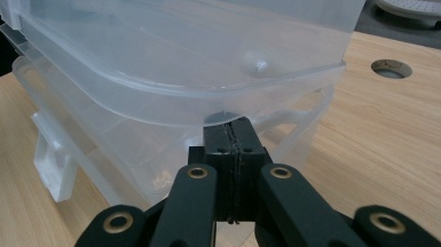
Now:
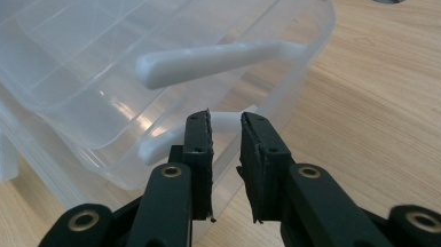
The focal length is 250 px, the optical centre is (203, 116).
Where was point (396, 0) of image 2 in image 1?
[402, 75]
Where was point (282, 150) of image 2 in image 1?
on the gripper
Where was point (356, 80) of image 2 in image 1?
[363, 142]
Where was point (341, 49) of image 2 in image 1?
[350, 114]
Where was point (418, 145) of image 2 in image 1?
[423, 206]
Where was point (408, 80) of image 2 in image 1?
[412, 145]
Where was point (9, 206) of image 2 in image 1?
[53, 225]
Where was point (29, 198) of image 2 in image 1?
[69, 219]
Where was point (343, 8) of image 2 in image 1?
[352, 79]
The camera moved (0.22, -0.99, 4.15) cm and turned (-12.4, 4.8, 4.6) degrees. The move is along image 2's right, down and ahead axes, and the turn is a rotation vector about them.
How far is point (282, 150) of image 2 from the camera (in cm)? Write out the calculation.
Match in image 1: it moves with the camera, so can't triangulate
Estimated depth ~ 7.6 cm
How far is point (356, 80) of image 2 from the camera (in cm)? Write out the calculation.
Match in image 1: (363, 142)
Lens distortion: small
With the camera's turn undone = (363, 142) rotated by (12.4, -4.8, -4.6) degrees = (335, 76)
Disparity in x = 335 - 356 = -21 px
Pixels from centre = 335 - 203 = 132 px
Depth = (focal length * move right - pixels from centre * move ahead) / disparity = (250 * 0.22 - 132 * 4.15) / (-21) = (55 - 547.8) / (-21) = -492.8 / (-21) = 23.5 cm
